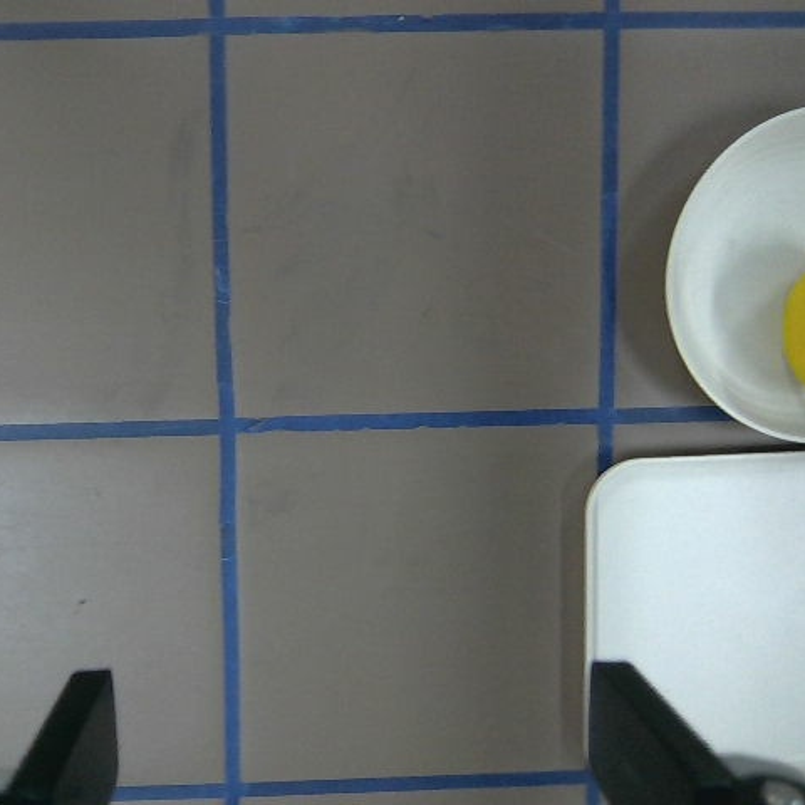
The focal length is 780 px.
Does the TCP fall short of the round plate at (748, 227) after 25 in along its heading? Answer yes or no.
no

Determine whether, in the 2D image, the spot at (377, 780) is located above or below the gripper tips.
Below.

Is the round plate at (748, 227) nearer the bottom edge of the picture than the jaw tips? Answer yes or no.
No.

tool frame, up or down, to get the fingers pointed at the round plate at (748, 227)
Up.

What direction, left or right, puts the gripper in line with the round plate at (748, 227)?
Right.

